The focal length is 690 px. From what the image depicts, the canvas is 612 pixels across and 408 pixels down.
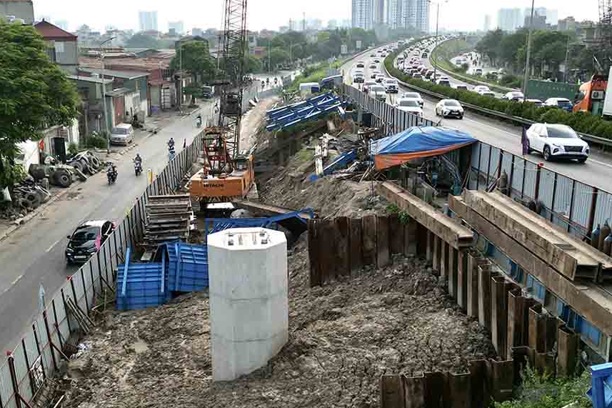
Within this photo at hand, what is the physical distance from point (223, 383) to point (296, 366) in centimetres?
180

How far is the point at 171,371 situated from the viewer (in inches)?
695

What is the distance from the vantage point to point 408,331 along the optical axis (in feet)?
51.9

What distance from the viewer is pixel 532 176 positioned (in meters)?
17.7

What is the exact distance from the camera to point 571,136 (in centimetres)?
2835

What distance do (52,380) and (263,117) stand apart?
55176mm

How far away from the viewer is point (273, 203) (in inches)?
1422

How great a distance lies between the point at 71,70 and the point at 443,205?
5628 centimetres

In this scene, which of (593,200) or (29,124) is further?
(29,124)

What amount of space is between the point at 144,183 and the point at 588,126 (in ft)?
87.3

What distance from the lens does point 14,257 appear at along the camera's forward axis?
1132 inches

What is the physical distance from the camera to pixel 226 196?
32843 millimetres

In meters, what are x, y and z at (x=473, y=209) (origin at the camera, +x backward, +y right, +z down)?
(-17.09, 4.07, 0.14)

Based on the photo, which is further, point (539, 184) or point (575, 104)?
point (575, 104)

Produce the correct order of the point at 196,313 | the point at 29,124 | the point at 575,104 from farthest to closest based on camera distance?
the point at 575,104 → the point at 29,124 → the point at 196,313

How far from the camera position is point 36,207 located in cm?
3743

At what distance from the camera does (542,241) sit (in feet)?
45.1

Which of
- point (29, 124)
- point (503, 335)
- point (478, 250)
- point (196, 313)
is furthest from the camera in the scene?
point (29, 124)

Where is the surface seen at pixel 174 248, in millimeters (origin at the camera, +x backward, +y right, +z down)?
(-25094, -4845, 1629)

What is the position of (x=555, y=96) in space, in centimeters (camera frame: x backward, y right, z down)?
(-6084, 2155, -926)

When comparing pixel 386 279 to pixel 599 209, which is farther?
pixel 386 279

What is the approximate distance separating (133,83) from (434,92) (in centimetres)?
3337

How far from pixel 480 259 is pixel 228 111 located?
31.8 metres
